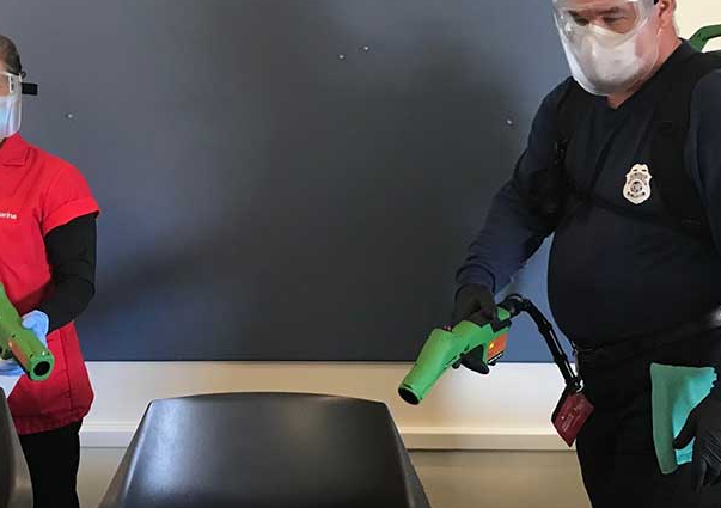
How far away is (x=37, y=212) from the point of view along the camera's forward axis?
1711mm

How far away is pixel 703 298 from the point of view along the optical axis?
1.42 m

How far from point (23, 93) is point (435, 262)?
3.40 feet

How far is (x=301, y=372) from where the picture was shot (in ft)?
7.02

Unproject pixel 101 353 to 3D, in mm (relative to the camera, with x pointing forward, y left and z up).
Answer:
(2133, 657, -251)

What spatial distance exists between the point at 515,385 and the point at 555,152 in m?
0.75

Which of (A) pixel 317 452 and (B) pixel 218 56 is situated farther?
(B) pixel 218 56

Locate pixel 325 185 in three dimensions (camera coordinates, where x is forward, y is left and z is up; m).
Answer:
(2.07, 0.09, 0.17)

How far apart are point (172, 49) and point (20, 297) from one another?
70 cm

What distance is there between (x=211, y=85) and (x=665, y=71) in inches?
41.8

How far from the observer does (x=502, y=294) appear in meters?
2.13

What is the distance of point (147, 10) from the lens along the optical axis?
78.6 inches

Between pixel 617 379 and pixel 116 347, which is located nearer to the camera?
pixel 617 379

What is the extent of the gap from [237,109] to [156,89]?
203mm

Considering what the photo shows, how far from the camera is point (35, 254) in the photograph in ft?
5.65

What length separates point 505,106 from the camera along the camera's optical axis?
2.05 m

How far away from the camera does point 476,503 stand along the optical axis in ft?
7.26

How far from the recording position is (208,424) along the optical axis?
1502 mm

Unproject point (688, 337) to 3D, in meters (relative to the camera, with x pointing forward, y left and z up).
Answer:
(1.43, -0.54, -0.14)

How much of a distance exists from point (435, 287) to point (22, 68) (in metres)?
1.10
